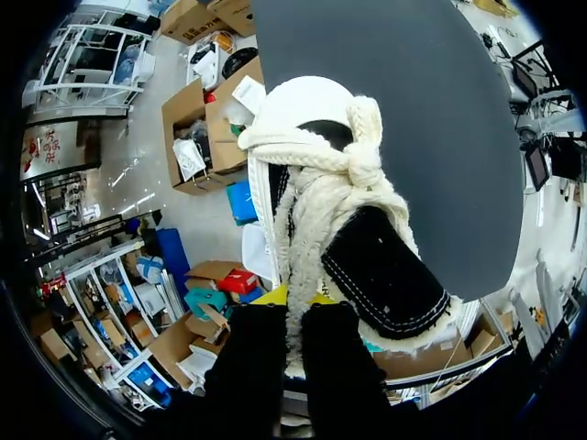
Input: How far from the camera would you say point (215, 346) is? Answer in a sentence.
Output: The range from the camera to point (215, 346) is 1.263 m.
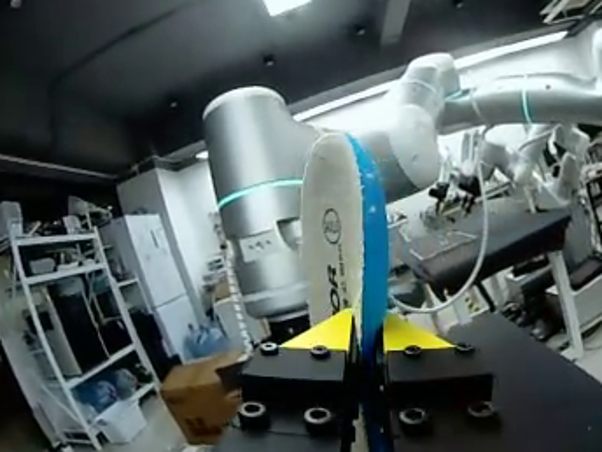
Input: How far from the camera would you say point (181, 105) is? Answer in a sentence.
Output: The range from the camera to point (181, 105) is 4.891 m.
